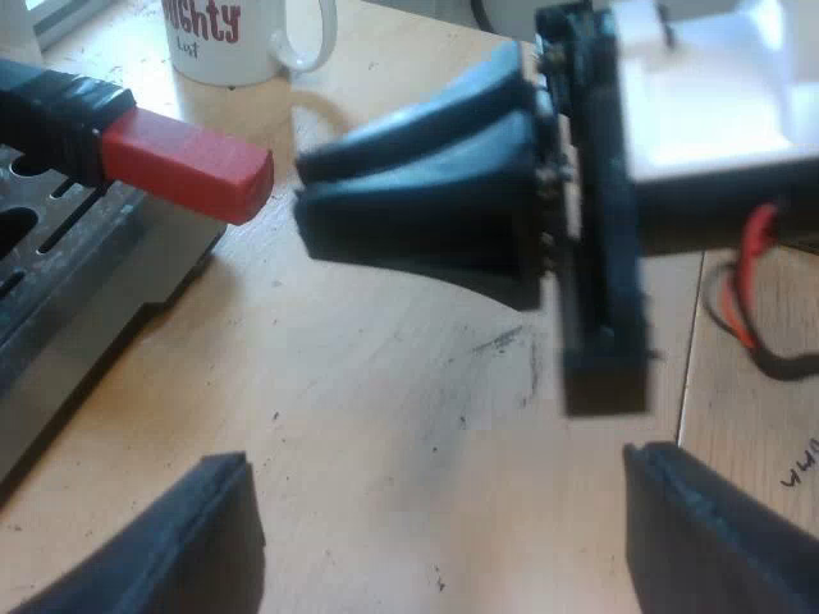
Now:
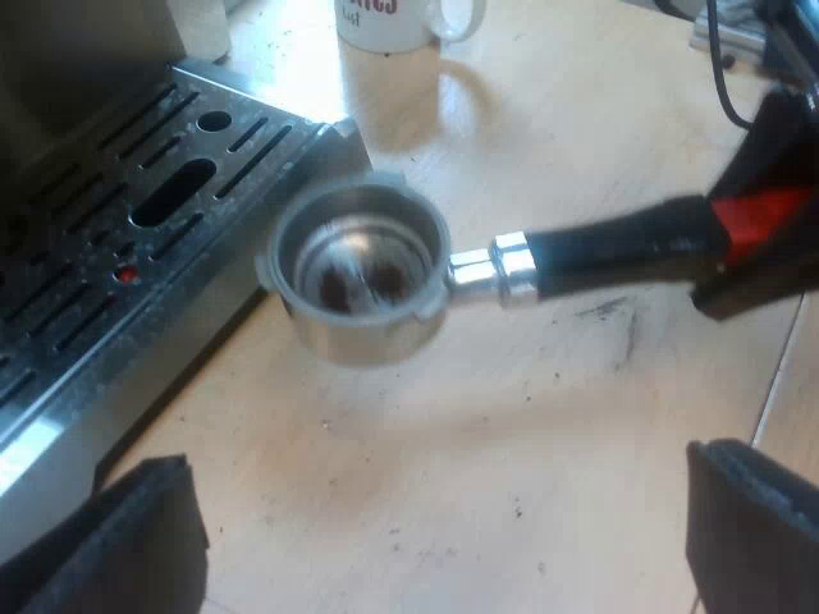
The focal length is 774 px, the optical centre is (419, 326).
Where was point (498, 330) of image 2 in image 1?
[391, 376]
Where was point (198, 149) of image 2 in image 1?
[15, 196]
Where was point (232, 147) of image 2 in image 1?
[56, 192]
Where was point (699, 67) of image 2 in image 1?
hidden
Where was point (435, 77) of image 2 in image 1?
[288, 110]
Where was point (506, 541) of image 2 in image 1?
out of view
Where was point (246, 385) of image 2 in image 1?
[96, 476]
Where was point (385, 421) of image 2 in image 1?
[274, 497]
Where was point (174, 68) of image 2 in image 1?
out of view
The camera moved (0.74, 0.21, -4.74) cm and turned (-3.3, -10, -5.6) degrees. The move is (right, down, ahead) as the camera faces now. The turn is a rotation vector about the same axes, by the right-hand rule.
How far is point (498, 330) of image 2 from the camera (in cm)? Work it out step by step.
Same point in image 1: (391, 376)
Lens distortion: small
With the camera's turn undone = (391, 376) rotated by (3.3, 10, 5.6) degrees = (524, 335)
Shift in x = 524 - 498 = 26 px
Pixels from centre = 524 - 419 = 105 px
Depth = (focal length * move right - pixels from centre * move ahead) / shift = (774 * 0.74 - 105 * (-4.74)) / 26 = (572.76 - (-497.7)) / 26 = 1070.46 / 26 = 41.2 cm
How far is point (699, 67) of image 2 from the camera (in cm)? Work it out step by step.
Same point in image 1: hidden, so can't triangulate
Depth: about 57.2 cm
